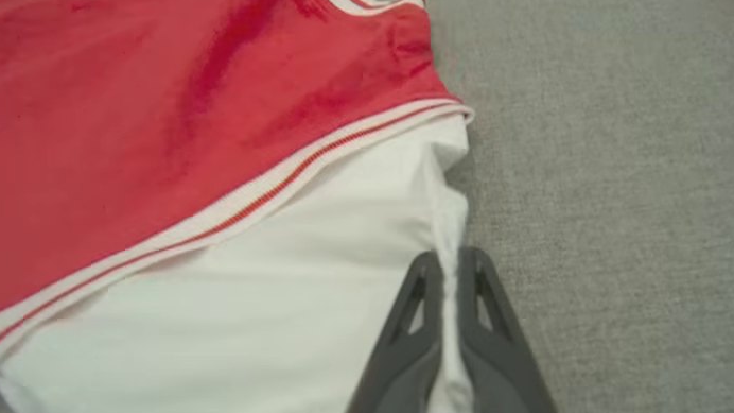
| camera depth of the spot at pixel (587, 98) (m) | 0.181 |
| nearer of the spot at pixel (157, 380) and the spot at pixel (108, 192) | spot at pixel (157, 380) |
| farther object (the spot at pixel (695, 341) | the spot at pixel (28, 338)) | spot at pixel (28, 338) |
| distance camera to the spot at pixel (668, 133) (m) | 0.162 |
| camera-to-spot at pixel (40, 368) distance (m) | 0.148 |
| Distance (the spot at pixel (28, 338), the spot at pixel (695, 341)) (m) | 0.180 |
